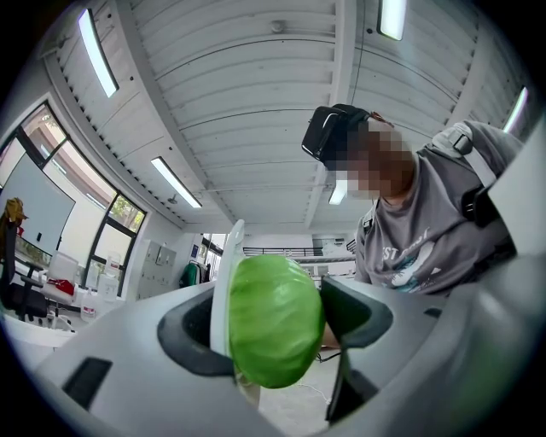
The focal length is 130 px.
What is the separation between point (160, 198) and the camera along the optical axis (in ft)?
8.64

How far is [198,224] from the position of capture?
3779mm

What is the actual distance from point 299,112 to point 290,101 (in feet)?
0.52

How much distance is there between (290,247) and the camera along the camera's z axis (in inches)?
211.02

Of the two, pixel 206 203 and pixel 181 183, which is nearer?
pixel 181 183

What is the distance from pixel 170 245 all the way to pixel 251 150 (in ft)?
11.82

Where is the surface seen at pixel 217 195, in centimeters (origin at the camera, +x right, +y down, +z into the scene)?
(-115.7, -47.5, 251.8)

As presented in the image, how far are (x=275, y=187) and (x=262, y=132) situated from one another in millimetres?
1014

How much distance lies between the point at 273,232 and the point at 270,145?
245.0 centimetres

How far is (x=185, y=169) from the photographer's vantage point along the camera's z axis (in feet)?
6.19

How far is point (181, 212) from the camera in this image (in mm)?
3250

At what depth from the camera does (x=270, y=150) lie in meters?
1.66

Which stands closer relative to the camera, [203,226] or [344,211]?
[344,211]

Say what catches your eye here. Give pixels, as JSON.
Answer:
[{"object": "plate", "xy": [226, 281]}, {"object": "cabbage", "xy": [274, 341]}]

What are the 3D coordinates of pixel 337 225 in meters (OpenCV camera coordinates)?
(1.788, 0.220, 3.429)

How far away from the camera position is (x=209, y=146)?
1.57 m

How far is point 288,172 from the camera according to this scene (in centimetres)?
200.6

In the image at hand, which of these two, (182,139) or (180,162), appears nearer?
(182,139)
